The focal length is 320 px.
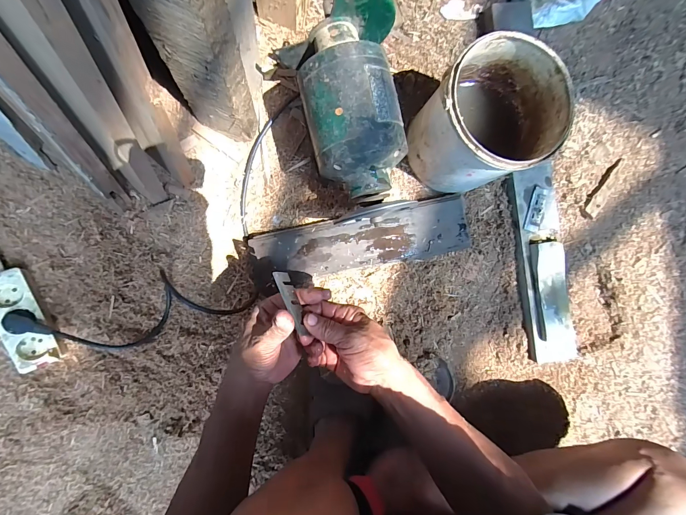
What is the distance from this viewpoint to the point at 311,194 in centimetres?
56.4

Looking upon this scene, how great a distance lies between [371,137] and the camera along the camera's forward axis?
0.40m

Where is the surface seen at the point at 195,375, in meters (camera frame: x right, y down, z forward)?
(-0.258, 0.207, 0.558)

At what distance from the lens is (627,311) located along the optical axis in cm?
60.7

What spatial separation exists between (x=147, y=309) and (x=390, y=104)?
51.0 centimetres

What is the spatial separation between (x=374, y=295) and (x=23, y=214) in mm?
604

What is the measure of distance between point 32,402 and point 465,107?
2.737ft

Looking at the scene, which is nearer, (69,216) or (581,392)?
(69,216)

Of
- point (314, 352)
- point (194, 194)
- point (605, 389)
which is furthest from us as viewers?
point (605, 389)

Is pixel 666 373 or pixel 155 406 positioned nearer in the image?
pixel 155 406

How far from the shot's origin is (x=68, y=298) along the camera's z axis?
53.8 cm

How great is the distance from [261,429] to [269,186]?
436mm

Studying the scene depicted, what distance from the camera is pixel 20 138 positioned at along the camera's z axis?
0.46m

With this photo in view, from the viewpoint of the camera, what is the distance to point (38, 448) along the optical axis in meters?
0.50

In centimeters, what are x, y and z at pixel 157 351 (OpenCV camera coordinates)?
(-31.8, 16.2, 54.9)

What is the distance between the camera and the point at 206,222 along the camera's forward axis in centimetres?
56.1

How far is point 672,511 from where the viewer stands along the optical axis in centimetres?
39.3

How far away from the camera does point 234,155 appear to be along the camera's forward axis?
56.4 centimetres

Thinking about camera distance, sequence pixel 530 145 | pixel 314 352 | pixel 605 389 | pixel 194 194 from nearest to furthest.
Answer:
pixel 314 352 < pixel 530 145 < pixel 194 194 < pixel 605 389

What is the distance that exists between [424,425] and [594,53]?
788mm

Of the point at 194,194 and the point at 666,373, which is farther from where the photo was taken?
the point at 666,373

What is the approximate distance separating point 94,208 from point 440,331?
0.65 metres

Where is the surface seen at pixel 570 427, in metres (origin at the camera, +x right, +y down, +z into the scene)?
(0.433, 0.323, 0.607)
